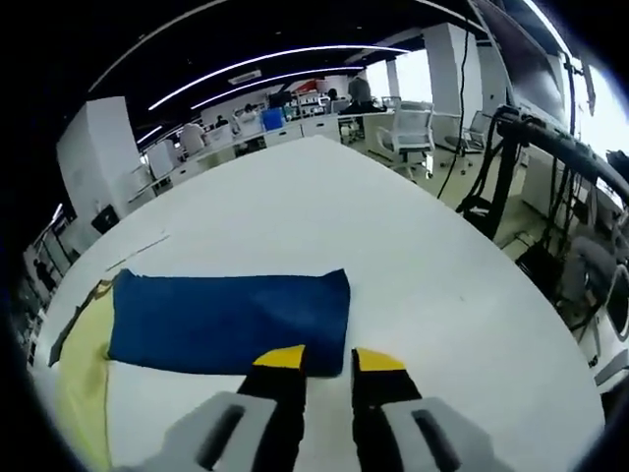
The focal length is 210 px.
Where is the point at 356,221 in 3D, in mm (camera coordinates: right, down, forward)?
(35, -32, 235)

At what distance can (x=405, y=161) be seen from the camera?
2.244 meters

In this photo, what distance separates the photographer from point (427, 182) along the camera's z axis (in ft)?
6.695

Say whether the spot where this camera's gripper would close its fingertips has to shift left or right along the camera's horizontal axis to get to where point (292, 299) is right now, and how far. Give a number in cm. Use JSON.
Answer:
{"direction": "left", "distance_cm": 3.8}

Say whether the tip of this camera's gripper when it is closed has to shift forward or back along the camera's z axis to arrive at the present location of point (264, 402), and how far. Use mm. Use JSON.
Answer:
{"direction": "back", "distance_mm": 72}

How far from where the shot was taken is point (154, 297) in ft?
0.631

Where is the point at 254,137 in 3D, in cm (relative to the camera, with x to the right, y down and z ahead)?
(-75.1, -118.2, 184.8)

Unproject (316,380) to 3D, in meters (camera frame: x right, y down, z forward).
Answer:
(-0.005, 0.080, 0.110)

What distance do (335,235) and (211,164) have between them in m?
2.680

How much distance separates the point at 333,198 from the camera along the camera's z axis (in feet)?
0.957

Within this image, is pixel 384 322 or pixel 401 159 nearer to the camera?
pixel 384 322

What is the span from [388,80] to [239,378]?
5840mm

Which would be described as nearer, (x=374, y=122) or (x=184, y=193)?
(x=184, y=193)

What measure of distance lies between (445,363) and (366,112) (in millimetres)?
2626

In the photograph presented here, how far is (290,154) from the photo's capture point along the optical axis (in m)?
0.597

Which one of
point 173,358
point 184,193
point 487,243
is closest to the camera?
point 173,358

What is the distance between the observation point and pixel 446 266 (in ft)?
0.515

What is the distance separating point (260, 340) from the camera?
13.7 centimetres

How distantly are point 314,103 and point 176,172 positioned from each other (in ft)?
13.861

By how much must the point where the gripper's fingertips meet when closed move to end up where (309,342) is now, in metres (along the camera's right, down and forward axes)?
(-0.022, 0.007, 0.001)

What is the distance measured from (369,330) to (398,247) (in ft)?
0.294

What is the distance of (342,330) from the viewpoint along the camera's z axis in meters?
0.132

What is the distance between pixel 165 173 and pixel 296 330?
8.482ft

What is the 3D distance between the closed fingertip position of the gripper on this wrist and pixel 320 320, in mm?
21

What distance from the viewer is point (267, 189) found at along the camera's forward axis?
380mm

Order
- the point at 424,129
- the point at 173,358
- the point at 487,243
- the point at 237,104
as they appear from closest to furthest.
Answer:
1. the point at 173,358
2. the point at 487,243
3. the point at 424,129
4. the point at 237,104
